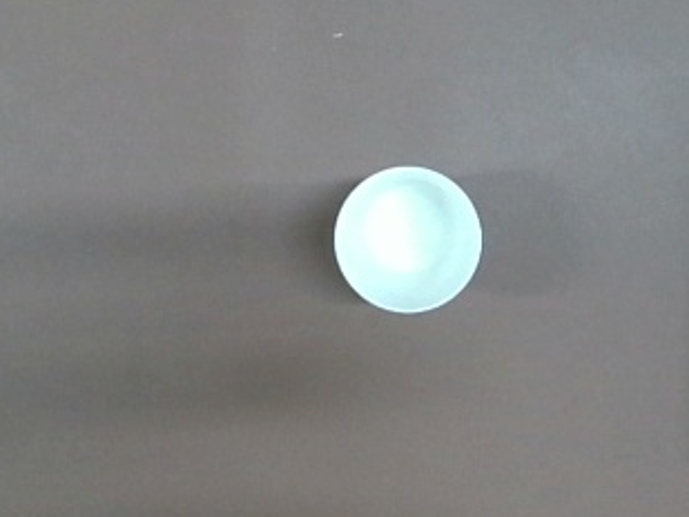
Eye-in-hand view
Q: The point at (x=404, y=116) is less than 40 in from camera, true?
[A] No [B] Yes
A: B
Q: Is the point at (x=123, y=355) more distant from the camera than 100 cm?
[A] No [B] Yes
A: A
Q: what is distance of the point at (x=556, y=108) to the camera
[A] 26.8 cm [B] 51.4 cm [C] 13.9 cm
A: B
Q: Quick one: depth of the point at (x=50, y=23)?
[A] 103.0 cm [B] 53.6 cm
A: B
